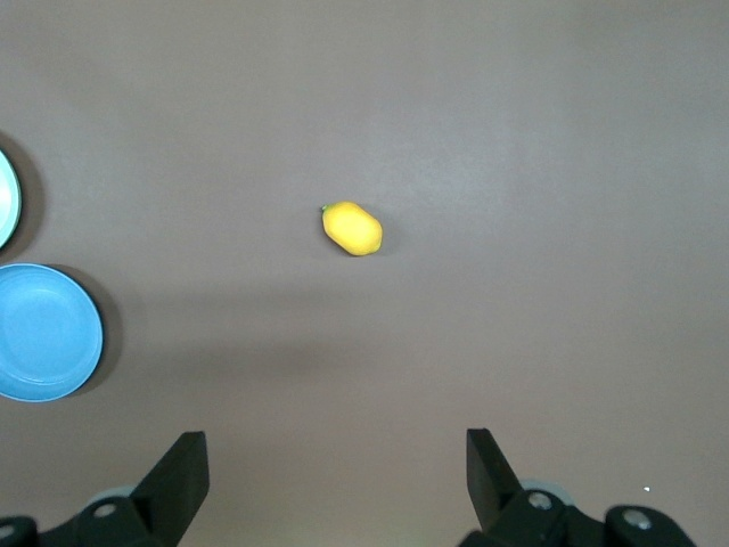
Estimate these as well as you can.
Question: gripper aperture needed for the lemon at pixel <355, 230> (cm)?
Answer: 6 centimeters

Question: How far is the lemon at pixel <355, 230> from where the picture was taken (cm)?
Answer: 57 centimeters

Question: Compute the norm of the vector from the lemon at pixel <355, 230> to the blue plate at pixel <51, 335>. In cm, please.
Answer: 47 centimeters

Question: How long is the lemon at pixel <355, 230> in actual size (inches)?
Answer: 4 inches

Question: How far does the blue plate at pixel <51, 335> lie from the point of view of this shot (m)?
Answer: 0.63 meters

